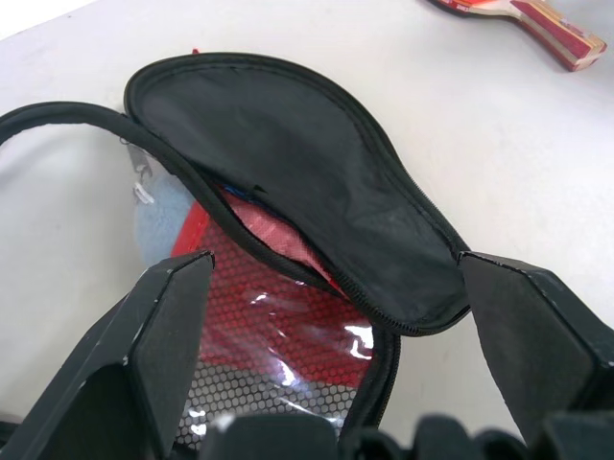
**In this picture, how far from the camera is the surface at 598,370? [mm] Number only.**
58

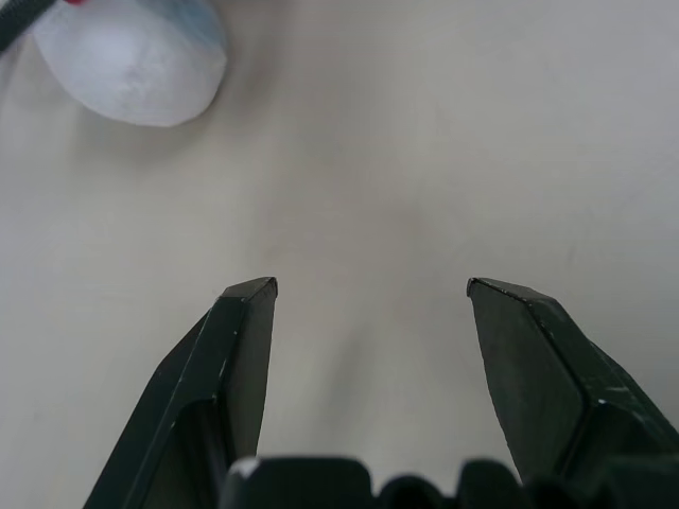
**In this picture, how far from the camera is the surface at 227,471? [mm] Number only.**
66

